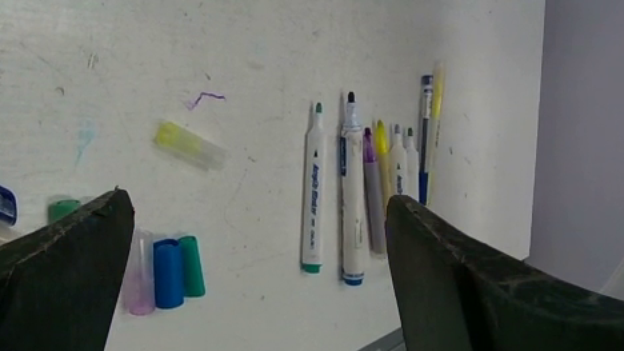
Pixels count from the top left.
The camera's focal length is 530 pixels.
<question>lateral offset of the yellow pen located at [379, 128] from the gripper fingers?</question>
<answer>About 8.3 centimetres to the right.</answer>
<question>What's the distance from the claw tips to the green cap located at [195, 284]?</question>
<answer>About 13.7 centimetres straight-line.</answer>
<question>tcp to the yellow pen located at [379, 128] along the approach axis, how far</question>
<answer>I'd say 18.1 centimetres.</answer>
